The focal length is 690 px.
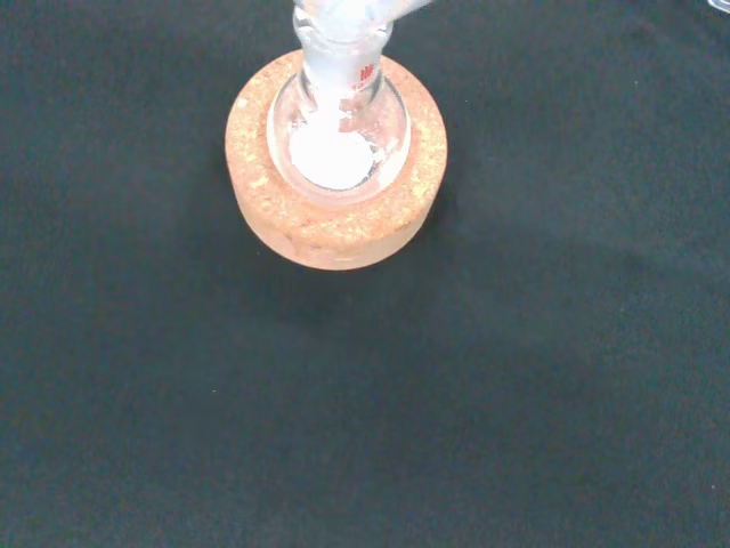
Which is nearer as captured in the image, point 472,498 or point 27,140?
point 472,498

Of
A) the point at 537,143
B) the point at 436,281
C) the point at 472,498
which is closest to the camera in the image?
the point at 472,498

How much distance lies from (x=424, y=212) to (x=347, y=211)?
0.108 feet

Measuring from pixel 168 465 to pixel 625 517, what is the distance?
15.7 cm

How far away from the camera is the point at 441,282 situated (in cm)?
26.2

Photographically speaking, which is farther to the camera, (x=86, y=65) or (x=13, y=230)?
(x=86, y=65)

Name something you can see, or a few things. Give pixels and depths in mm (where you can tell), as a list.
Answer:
- cork ring (337, 218)
- flask (339, 137): 229 mm

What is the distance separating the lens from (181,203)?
26.1 centimetres

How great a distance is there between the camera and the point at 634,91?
295mm

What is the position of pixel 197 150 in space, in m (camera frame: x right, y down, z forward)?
(-0.065, -0.048, 0.268)

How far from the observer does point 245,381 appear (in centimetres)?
24.3

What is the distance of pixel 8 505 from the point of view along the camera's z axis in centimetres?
22.5

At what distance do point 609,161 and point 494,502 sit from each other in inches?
5.61

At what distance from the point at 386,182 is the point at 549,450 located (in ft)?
0.36

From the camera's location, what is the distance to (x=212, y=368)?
0.24 m

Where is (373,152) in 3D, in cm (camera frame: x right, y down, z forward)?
(0.2, -4.2, 23.6)

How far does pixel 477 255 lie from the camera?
26.6 cm

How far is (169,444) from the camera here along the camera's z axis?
9.24 inches
